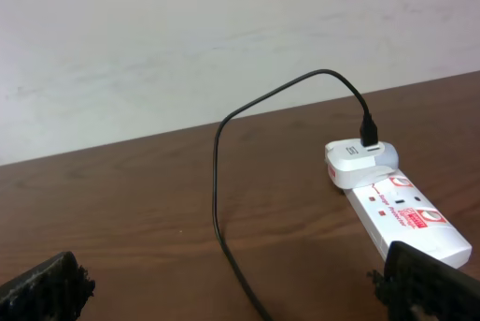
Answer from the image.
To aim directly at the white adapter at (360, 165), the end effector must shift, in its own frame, down.
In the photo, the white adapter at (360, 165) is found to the right of the gripper.
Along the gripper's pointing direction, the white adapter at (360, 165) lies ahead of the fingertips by 21.6 centimeters.
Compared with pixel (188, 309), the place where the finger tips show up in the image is higher.
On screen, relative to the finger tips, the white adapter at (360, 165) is higher.
